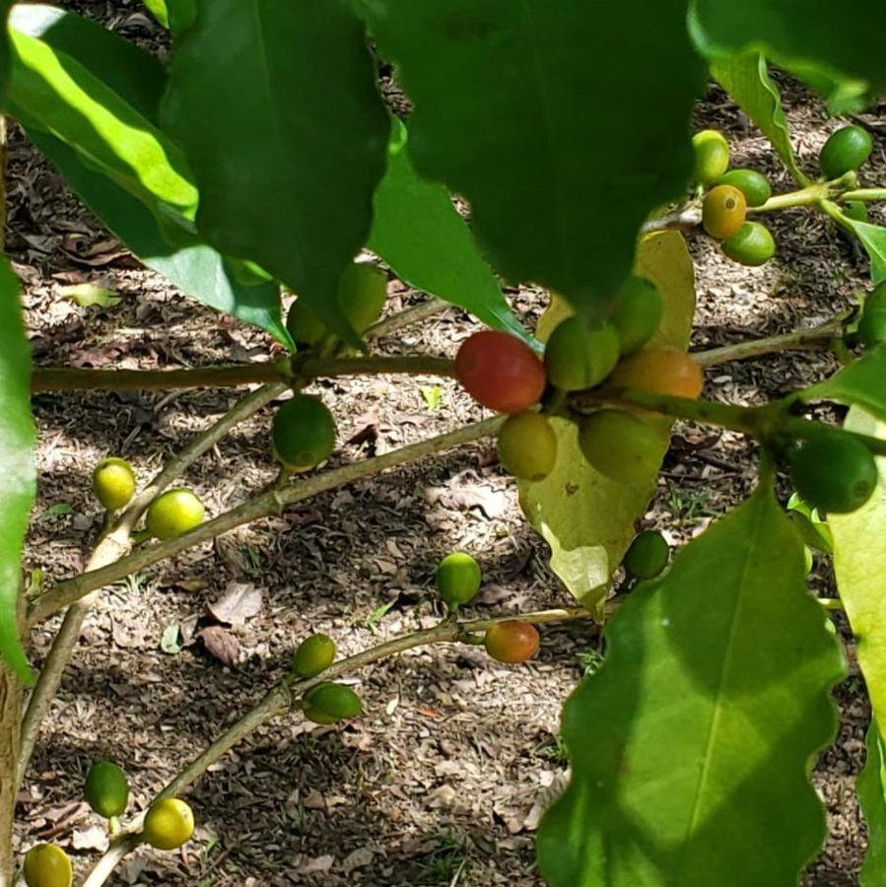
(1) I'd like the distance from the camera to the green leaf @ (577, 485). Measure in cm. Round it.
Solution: 44
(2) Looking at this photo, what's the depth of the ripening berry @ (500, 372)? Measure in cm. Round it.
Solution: 32
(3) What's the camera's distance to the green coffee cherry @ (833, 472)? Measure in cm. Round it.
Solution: 32
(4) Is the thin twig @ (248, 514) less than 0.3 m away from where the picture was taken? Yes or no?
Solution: No.
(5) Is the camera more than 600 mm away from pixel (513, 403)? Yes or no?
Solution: No.
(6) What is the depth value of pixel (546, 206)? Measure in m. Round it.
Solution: 0.28
